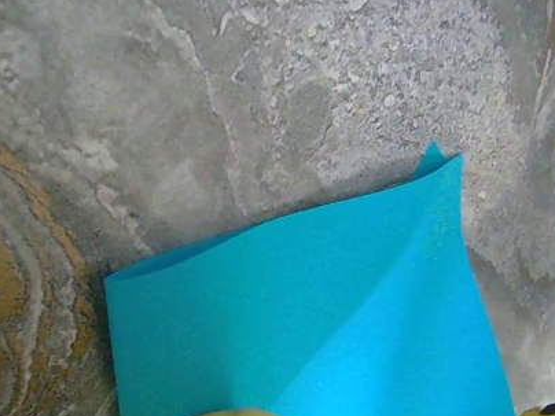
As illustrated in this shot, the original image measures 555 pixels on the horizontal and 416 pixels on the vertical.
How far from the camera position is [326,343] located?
103 millimetres

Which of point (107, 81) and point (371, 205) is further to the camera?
point (371, 205)

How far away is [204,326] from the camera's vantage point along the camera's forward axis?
0.270 feet

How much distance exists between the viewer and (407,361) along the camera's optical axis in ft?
0.407

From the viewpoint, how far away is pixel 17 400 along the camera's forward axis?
0.213 feet

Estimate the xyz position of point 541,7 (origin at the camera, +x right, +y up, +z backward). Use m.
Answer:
(0.069, 0.053, -0.152)

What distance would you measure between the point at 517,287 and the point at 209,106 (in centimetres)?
12.8

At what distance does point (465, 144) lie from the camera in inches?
5.30

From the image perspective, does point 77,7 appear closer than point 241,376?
Yes

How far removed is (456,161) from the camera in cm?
13.2

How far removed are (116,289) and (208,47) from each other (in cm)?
3.7

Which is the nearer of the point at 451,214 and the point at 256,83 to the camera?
the point at 256,83

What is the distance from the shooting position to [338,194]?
10.4 centimetres

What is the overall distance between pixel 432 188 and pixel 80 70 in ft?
0.270

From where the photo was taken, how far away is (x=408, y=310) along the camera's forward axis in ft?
0.397

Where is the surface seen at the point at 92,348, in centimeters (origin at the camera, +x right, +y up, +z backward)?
(-2.6, -1.9, -7.2)

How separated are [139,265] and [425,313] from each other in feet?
0.248

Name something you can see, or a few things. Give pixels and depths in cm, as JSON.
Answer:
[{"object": "paper", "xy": [327, 320], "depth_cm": 10.3}]
